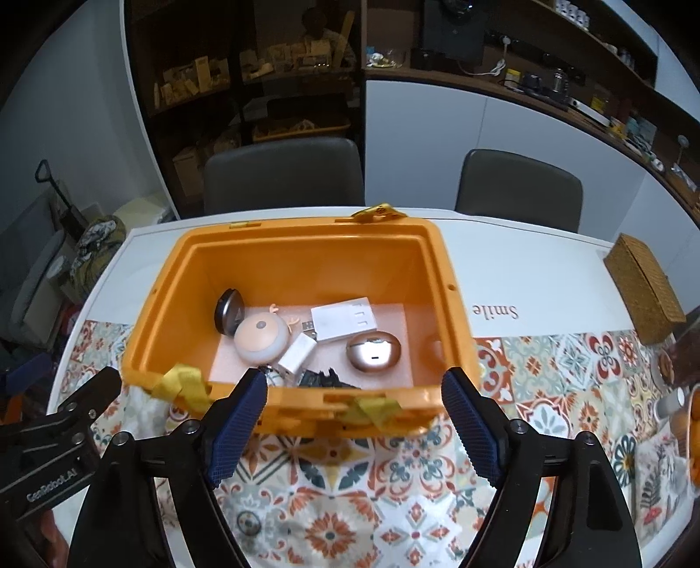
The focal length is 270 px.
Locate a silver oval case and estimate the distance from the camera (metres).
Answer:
(373, 350), 0.297 metres

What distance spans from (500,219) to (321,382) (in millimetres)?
505

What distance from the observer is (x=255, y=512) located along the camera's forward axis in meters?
0.22

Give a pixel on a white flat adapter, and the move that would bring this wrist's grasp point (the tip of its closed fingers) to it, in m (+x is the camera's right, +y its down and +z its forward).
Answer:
(344, 323), offset (-0.013, -0.009, 0.201)

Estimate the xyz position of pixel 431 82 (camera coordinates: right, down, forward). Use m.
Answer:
(0.232, -0.657, 0.587)

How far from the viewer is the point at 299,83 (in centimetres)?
105.1

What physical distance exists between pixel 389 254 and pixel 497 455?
9.83 inches

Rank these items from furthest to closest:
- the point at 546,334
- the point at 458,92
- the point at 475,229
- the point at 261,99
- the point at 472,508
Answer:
1. the point at 261,99
2. the point at 458,92
3. the point at 475,229
4. the point at 546,334
5. the point at 472,508

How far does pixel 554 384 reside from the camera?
0.975 ft

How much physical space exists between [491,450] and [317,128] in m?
1.05

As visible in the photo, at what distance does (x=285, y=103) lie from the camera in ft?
3.12

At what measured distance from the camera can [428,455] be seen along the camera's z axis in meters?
0.26

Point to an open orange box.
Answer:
[455,306]

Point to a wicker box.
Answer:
(643, 286)

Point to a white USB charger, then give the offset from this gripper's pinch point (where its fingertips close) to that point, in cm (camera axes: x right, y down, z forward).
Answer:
(298, 353), offset (-6.2, 2.0, 15.8)

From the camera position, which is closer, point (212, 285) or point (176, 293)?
point (176, 293)

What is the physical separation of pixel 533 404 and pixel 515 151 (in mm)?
900

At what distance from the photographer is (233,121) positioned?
3.669 feet

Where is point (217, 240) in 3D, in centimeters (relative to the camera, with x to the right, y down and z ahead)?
(-15.6, -6.9, 27.6)

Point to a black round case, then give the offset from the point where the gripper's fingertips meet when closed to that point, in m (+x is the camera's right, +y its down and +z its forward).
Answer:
[229,312], offset (-0.154, -0.023, 0.177)

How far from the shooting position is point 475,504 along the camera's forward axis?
217mm

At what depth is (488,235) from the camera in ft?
1.59

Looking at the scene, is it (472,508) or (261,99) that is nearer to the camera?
(472,508)
